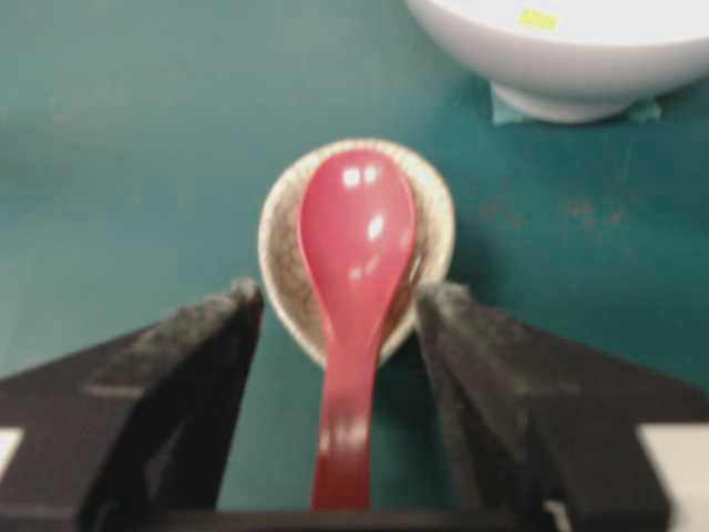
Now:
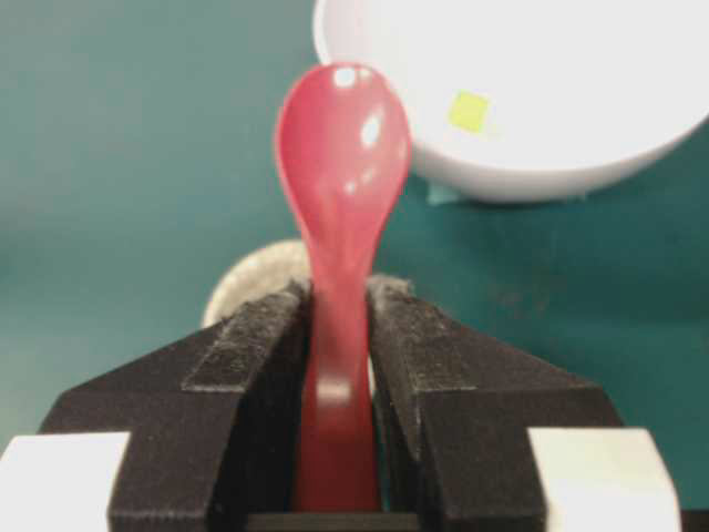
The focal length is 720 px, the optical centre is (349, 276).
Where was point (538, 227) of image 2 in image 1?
[610, 142]
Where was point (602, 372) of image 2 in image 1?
[688, 280]
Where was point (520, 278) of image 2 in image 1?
[592, 191]
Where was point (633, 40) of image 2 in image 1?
out of view
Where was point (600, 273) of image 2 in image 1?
[680, 184]
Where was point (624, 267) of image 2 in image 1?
[706, 178]
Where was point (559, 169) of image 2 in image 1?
[643, 39]
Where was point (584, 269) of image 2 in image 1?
[662, 181]
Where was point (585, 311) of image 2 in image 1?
[666, 221]
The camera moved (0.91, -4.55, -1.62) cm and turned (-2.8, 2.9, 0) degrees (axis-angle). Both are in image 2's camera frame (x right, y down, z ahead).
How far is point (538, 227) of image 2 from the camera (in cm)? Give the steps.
In image 1: (610, 142)
Lens distortion: small
Without the rotation = (610, 142) rotated by (2.8, -2.9, 0) degrees = (572, 108)
Shift in y = 108 - 227 = -119 px
Pixels from centre = 108 - 276 = -168 px
Depth = (focal length * move down - pixels from centre * move ahead) / shift = (720 * (-4.55) - (-168) * (-1.62)) / (-119) = (-3276 - 272.16) / (-119) = -3548.16 / (-119) = 29.8 cm
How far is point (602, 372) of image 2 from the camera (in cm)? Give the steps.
In image 1: (688, 280)
Lens distortion: small
Without the rotation = (688, 280) rotated by (2.8, -2.9, 0) degrees = (645, 245)
Shift in y = 245 - 372 = -127 px
Pixels from centre = 245 - 276 = -31 px
Depth = (focal length * move down - pixels from centre * move ahead) / shift = (720 * (-4.55) - (-31) * (-1.62)) / (-127) = (-3276 - 50.22) / (-127) = -3326.22 / (-127) = 26.2 cm
